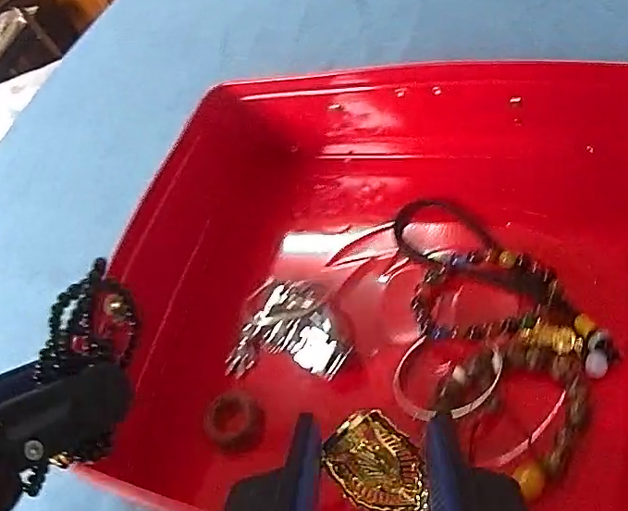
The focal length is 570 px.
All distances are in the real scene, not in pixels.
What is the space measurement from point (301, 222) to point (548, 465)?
0.639 ft

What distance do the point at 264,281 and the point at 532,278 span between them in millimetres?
144

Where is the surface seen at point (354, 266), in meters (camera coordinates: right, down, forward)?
(0.021, 0.006, 0.300)

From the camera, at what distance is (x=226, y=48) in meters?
0.493

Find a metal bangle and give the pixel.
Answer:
[448, 378]

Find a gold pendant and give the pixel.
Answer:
[379, 466]

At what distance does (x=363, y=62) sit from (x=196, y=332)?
23.5 cm

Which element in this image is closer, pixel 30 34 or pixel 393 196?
pixel 393 196

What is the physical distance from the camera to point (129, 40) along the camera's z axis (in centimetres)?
59.6

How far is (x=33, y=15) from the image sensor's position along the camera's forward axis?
2.039 m

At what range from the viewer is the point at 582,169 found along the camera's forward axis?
11.14 inches

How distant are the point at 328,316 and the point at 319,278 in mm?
38

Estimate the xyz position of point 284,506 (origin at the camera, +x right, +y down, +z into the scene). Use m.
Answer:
(-0.005, 0.040, 0.085)

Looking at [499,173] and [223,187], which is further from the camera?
[223,187]

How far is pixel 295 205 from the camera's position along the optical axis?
343mm

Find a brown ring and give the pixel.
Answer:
(233, 422)

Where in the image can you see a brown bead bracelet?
(550, 354)

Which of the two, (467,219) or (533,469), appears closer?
(533,469)

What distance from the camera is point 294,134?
342 mm

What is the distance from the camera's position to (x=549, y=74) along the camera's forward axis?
248 mm

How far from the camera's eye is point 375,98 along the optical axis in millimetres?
301
